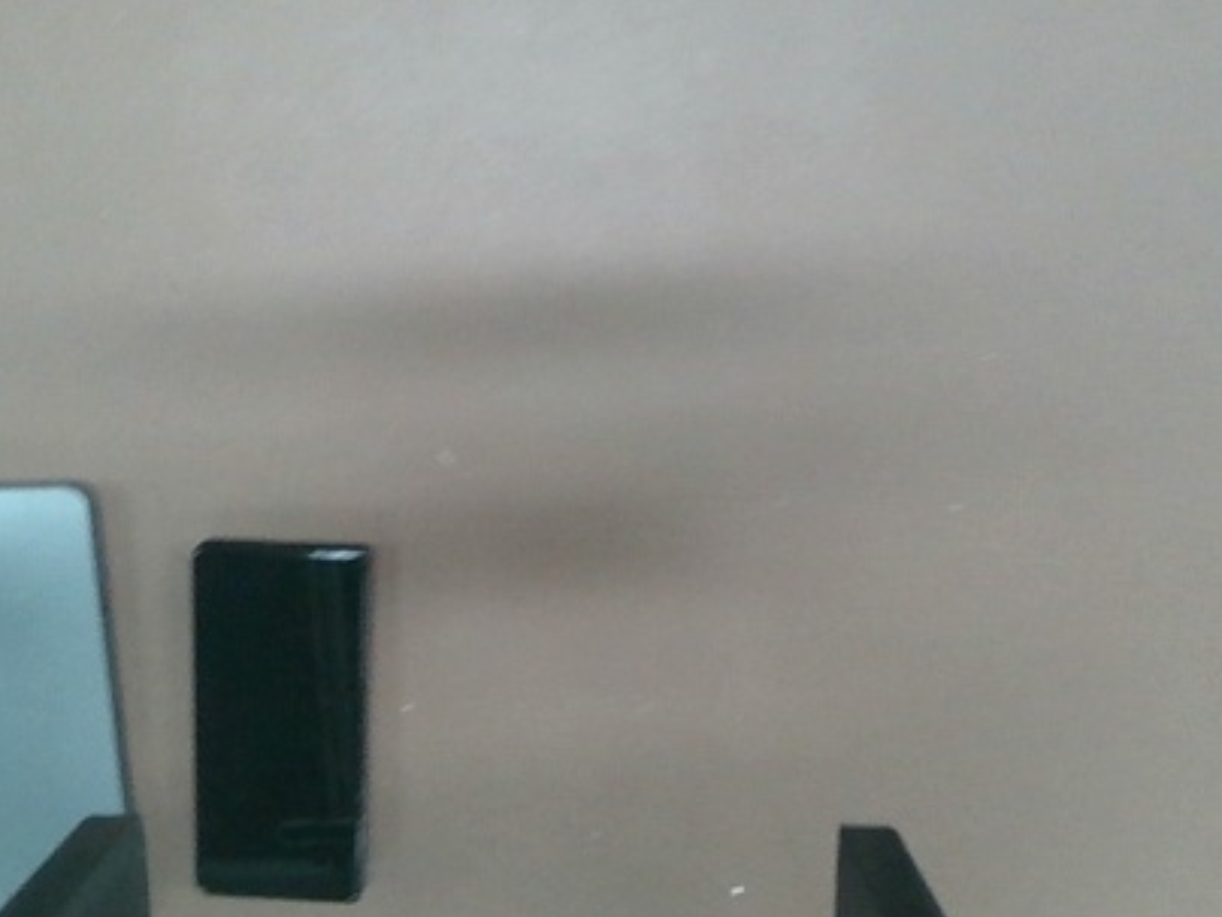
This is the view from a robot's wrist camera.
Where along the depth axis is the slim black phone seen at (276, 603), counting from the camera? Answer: 48.1cm
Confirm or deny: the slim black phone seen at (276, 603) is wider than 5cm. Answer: yes
